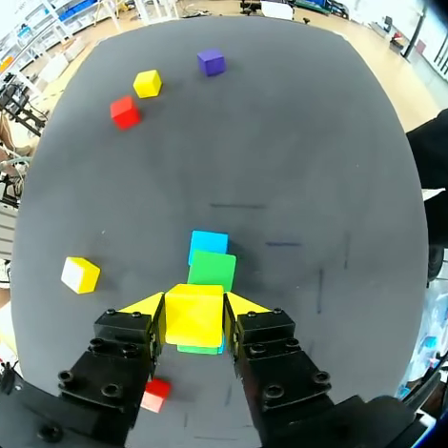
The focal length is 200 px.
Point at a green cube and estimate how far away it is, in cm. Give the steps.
Pixel: (211, 267)
Edges: (190, 266), (234, 274)
Size in the image = sqrt((234 - 190)^2 + (274 - 266)^2) = 45 px
Actual size ≈ 3.0 cm
Depth = focal length * actual size / size in the image = 200 * 3.0 / 45 = 13.3 cm
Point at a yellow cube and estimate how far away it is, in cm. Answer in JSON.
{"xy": [148, 83], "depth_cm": 22.2}
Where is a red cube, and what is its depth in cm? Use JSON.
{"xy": [124, 112], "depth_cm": 21.4}
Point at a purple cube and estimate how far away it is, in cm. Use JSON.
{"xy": [211, 59], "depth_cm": 21.4}
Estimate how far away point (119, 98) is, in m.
0.260
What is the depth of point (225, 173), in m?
0.209
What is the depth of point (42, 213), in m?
0.238
